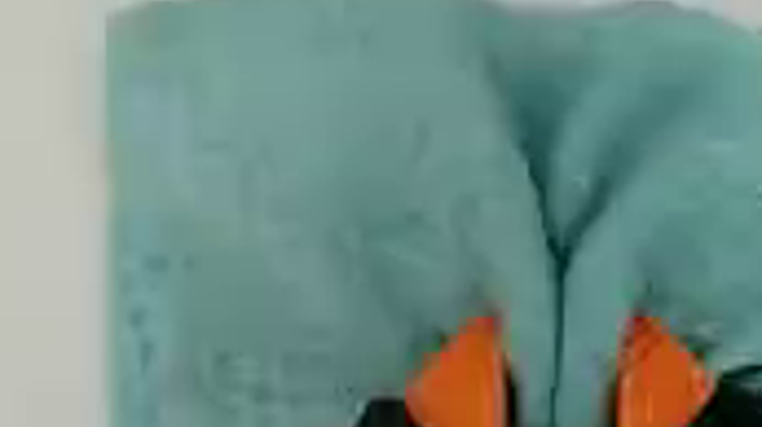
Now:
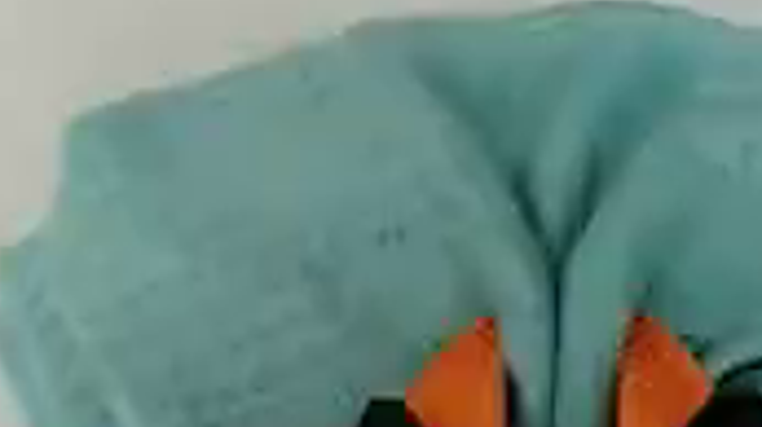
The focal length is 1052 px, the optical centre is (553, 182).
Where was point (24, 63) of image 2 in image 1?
out of view
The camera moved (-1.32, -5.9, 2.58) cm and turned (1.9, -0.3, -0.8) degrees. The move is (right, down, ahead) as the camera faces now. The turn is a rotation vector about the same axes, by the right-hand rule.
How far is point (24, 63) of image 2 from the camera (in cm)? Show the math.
Match in image 1: out of view, so can't triangulate
Depth ≈ 25.0 cm
